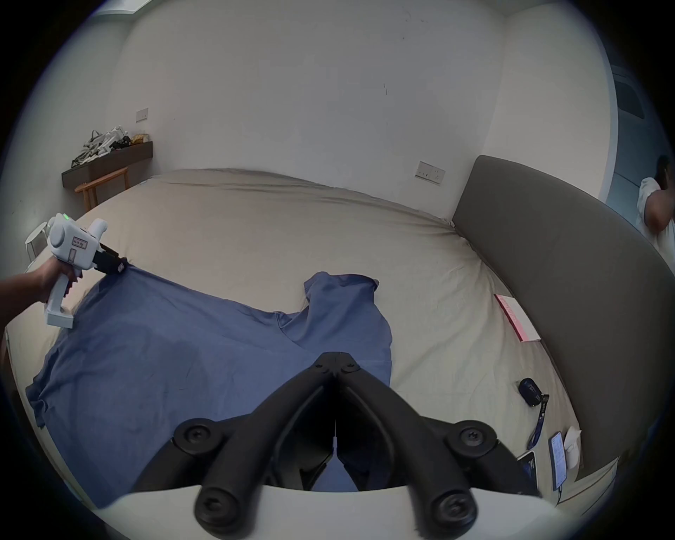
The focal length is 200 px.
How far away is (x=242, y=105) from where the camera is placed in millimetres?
817

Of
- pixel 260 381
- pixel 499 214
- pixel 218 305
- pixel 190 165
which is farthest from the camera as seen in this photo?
pixel 190 165

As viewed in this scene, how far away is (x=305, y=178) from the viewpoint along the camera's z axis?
109.9 cm

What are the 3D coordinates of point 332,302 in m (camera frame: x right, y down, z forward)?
(-0.009, 0.059, 0.365)

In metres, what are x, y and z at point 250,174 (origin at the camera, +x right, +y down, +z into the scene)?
(-0.506, -0.558, 1.001)

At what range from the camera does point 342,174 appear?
108.0 centimetres

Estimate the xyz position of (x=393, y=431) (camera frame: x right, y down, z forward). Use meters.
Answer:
(0.018, 0.051, 0.048)

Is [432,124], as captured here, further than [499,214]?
Yes

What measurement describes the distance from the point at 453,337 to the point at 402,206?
925mm

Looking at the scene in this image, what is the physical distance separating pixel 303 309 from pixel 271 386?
0.15 metres

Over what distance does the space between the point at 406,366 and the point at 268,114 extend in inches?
51.13

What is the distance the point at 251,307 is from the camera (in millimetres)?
332

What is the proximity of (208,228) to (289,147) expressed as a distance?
76.7 cm

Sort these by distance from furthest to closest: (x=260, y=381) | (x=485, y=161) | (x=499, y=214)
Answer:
(x=485, y=161), (x=499, y=214), (x=260, y=381)

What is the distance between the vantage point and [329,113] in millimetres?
867

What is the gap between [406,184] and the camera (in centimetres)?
108.6

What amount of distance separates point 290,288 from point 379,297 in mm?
194

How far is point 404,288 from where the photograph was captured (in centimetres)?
47.9

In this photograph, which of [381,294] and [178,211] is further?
[178,211]

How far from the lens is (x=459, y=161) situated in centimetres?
95.5

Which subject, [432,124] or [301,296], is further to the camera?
[432,124]

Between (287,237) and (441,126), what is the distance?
108.2 centimetres

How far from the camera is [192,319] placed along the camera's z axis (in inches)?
10.91
